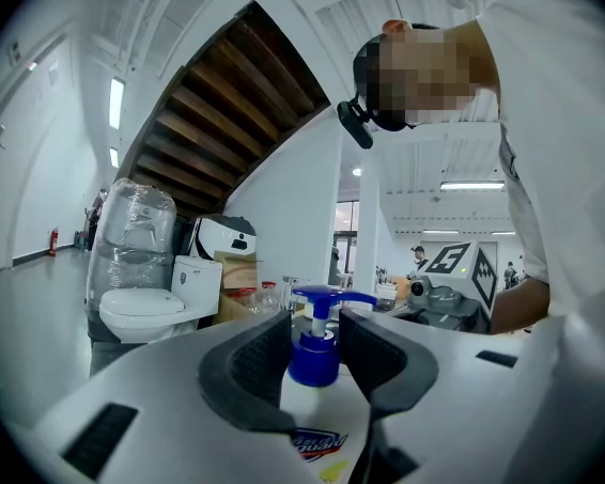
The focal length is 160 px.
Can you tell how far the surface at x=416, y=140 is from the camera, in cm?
The z-distance from the camera to the surface at x=416, y=140 is 148.3 centimetres.
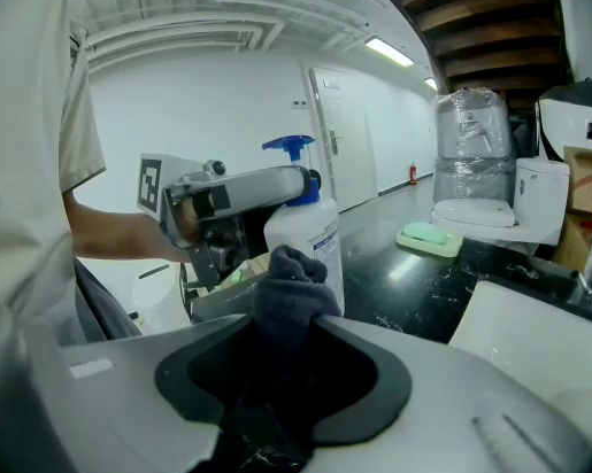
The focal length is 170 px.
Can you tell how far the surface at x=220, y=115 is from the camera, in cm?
The z-distance from the camera to the surface at x=220, y=115 is 140.8 centimetres.
